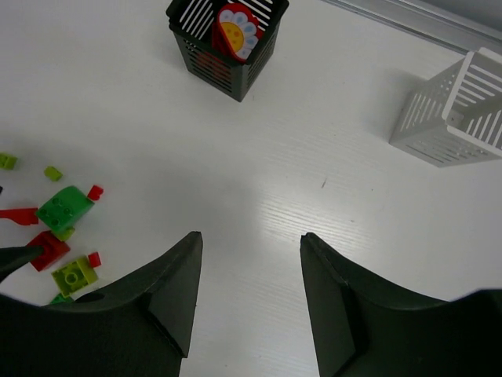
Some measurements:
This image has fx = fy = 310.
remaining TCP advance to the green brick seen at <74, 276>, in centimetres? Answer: 7.4 cm.
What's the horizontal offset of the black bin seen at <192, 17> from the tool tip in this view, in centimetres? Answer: About 5.7 cm to the left, I think.
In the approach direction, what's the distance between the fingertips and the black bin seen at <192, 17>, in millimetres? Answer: About 241 mm along the axis.
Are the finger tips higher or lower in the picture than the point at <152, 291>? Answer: In the picture, the finger tips appear higher than the point at <152, 291>.
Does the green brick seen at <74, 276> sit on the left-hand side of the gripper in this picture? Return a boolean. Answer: true
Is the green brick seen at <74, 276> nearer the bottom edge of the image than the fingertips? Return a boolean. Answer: True.
